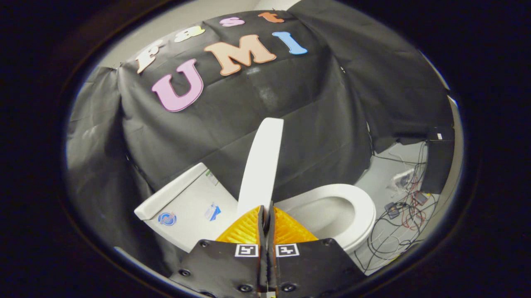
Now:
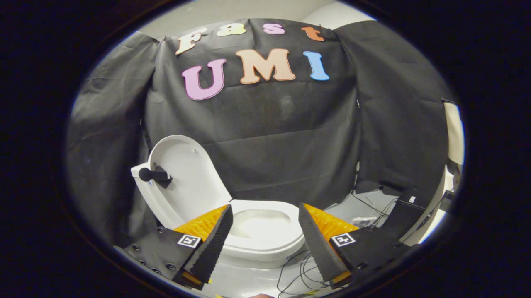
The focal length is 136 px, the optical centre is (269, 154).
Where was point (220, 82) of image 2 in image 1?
[198, 83]
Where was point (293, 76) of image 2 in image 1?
[273, 56]
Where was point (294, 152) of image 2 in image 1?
[307, 130]
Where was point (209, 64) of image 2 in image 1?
[178, 69]
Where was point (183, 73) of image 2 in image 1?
[153, 88]
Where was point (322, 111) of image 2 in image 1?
[315, 82]
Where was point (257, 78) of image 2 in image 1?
[237, 67]
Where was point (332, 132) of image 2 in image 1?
[332, 101]
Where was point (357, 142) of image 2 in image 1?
[358, 104]
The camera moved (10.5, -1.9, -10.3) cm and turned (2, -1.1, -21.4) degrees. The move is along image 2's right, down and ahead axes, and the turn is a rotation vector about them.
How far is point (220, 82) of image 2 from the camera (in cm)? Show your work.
Match in image 1: (198, 83)
Lens distortion: too large to triangulate
Estimated depth ≈ 66.1 cm
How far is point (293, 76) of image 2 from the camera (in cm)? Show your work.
Match in image 1: (273, 56)
Lens distortion: too large to triangulate
Estimated depth ≈ 69.5 cm
